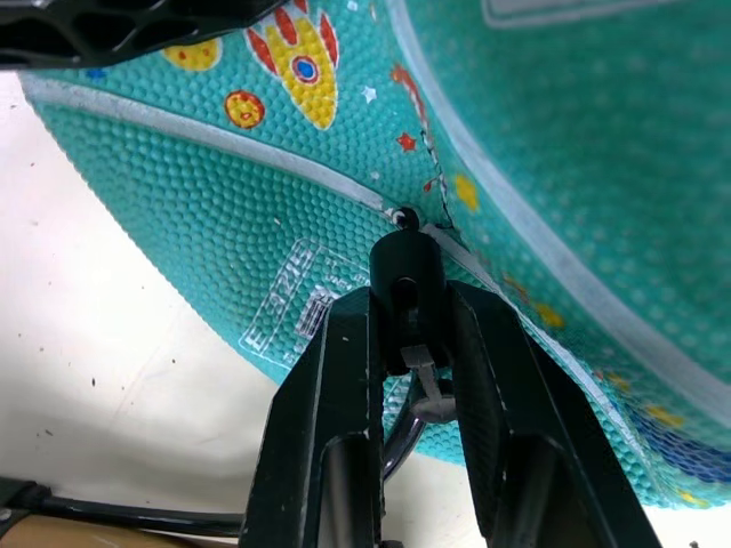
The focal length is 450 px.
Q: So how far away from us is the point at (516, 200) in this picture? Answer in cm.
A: 5.8
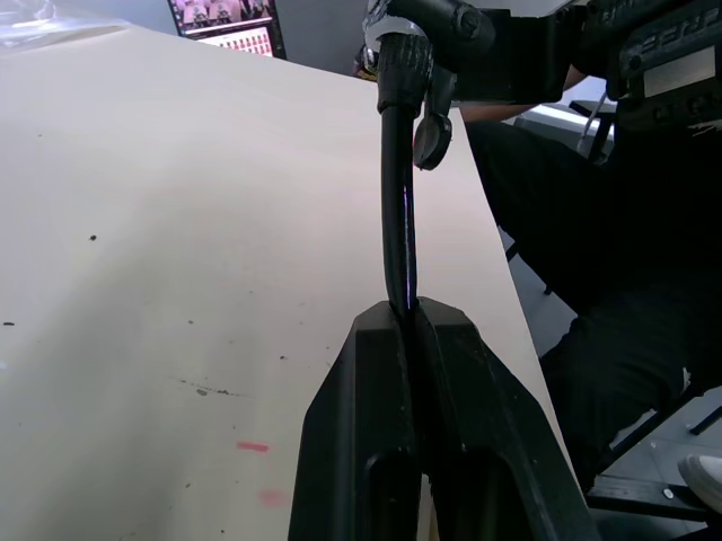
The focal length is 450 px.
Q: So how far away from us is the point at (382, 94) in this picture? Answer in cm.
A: 9.9
